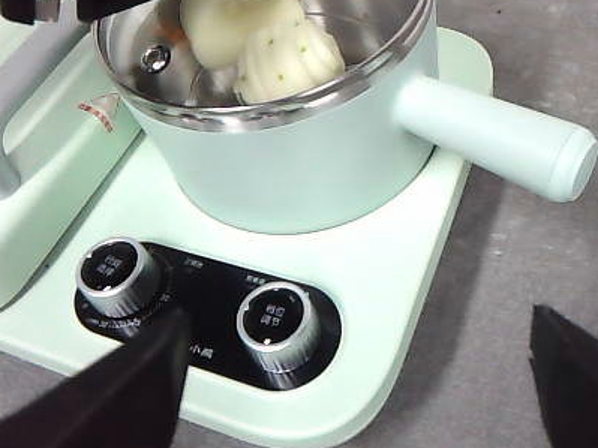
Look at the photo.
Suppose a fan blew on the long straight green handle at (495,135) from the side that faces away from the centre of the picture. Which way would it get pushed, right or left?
left
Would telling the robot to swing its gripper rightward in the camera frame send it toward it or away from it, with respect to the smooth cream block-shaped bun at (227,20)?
away from it
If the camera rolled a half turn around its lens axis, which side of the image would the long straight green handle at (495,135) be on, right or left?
left
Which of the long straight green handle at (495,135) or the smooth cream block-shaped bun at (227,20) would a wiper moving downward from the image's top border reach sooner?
the smooth cream block-shaped bun
